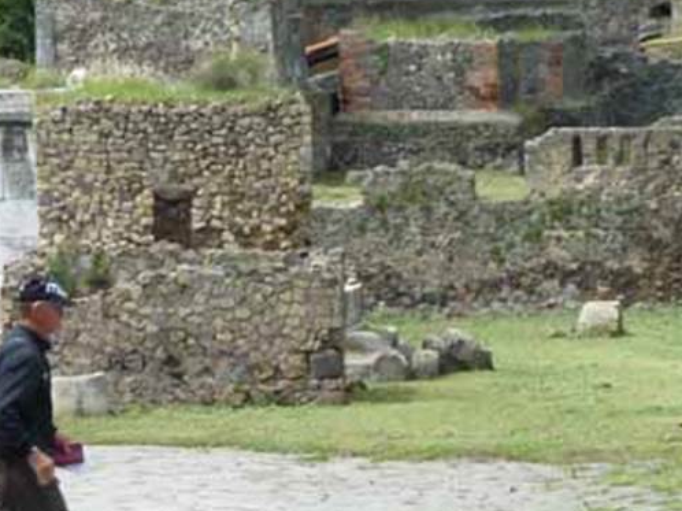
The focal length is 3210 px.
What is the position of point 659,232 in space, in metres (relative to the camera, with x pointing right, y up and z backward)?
(3.70, 0.27, -37.50)

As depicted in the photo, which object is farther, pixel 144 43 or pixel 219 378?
pixel 144 43

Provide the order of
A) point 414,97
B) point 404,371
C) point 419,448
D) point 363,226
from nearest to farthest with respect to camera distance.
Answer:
1. point 419,448
2. point 404,371
3. point 363,226
4. point 414,97

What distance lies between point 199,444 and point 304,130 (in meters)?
10.7

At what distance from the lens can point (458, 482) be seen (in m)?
20.6

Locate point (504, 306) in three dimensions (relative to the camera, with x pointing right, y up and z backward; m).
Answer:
(1.90, -0.59, -37.41)

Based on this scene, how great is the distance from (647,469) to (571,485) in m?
0.89

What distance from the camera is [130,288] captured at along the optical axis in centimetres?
2631

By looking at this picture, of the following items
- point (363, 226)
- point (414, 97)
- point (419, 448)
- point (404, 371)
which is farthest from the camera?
point (414, 97)

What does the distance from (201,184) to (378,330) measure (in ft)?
9.96

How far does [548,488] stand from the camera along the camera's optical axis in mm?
19898

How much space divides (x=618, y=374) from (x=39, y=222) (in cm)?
722

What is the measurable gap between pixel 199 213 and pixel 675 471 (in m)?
14.0

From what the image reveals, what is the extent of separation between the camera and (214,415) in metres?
25.7

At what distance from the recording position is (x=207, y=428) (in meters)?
24.7

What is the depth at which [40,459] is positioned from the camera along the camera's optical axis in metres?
12.9

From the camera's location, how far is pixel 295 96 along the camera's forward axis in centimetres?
3409

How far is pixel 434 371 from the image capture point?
29189 millimetres

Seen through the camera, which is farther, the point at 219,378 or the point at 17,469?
the point at 219,378

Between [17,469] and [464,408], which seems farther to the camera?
[464,408]

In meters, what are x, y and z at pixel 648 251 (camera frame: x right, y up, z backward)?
(3.58, 0.05, -37.55)

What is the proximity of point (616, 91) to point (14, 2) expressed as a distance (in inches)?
749

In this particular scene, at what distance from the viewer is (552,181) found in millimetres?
38675
